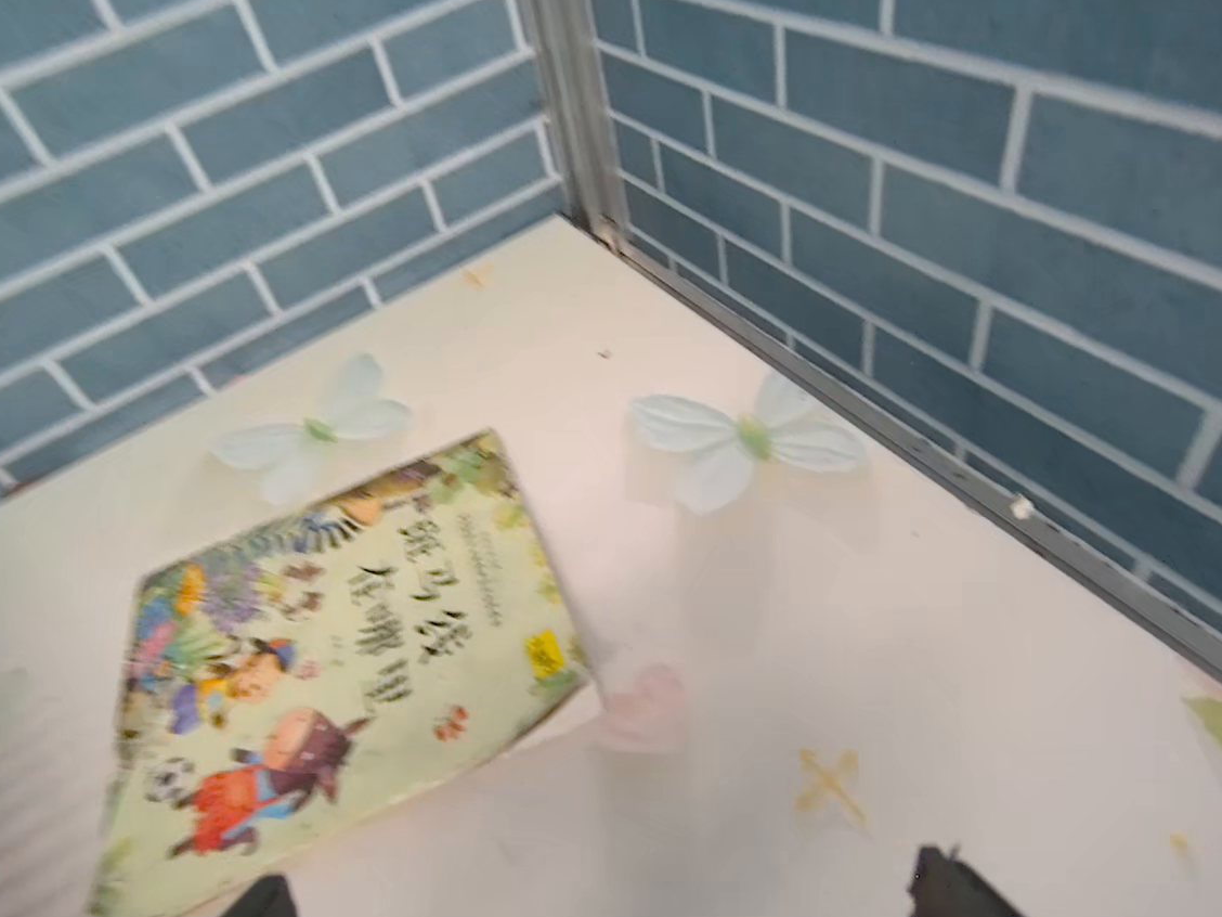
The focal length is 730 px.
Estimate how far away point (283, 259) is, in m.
0.458
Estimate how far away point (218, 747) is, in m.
0.293
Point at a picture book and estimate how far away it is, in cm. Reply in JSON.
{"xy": [353, 648], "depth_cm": 31.1}
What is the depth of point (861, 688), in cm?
26.4
